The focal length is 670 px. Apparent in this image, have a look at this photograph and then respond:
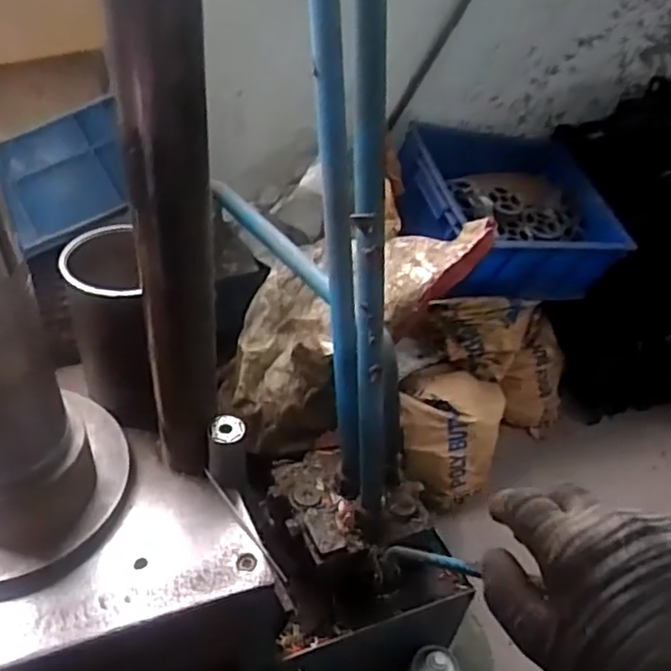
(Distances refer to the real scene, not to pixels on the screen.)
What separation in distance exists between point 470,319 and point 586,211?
35.7 cm

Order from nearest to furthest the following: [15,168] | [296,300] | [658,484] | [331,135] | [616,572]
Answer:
[616,572] → [331,135] → [15,168] → [296,300] → [658,484]

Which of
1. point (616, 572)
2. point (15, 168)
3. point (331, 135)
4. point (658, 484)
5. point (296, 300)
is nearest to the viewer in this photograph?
point (616, 572)

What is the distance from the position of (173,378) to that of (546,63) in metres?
1.082

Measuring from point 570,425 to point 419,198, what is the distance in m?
0.626

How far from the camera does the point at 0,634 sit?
0.546m

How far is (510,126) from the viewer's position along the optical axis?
1.440 metres

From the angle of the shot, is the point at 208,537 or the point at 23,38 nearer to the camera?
the point at 208,537

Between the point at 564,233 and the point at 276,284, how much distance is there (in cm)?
66.7

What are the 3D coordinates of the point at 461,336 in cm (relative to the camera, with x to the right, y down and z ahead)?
(22.5, 1.2, 124.6)

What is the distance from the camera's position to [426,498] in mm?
1186

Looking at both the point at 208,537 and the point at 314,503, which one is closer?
the point at 208,537

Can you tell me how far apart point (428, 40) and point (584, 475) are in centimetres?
90.4

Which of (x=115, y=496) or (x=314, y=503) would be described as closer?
(x=115, y=496)

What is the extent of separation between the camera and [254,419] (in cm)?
86.8

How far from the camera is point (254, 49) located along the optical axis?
1.107 meters

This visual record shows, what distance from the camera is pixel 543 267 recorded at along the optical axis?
1.240 metres

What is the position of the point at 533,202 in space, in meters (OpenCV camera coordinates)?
(0.356, -0.228, 1.303)

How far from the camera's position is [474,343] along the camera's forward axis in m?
1.246

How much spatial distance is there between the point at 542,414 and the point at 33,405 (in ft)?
3.769

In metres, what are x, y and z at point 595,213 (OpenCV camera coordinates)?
(0.490, -0.218, 1.366)

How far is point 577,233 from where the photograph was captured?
4.500 ft

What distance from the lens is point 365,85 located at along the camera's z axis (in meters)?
0.550
